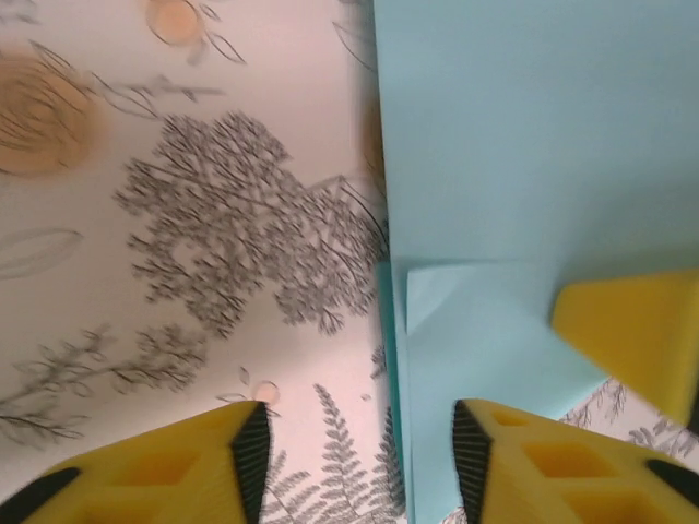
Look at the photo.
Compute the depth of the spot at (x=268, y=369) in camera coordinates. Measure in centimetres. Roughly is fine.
12 cm.
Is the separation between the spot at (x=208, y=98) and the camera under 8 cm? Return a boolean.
False
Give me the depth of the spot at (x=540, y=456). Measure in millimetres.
69 mm.
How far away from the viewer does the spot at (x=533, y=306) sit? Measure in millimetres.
151 mm.
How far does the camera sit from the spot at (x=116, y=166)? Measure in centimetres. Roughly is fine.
10 cm.
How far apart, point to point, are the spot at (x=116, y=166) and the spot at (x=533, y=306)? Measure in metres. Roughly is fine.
0.14 m.
